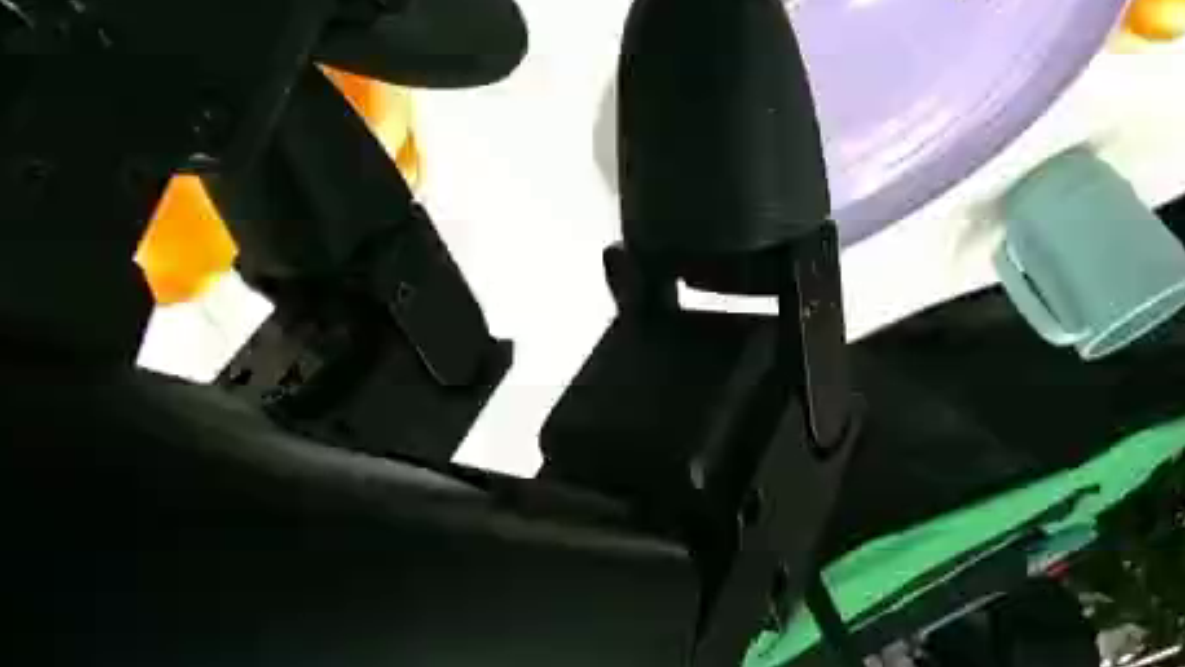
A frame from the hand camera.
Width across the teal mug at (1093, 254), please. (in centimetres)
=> 11.6 cm, roughly.
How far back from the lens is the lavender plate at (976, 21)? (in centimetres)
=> Looks like 37.6 cm.
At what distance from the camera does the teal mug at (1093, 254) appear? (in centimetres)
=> 52.9 cm.
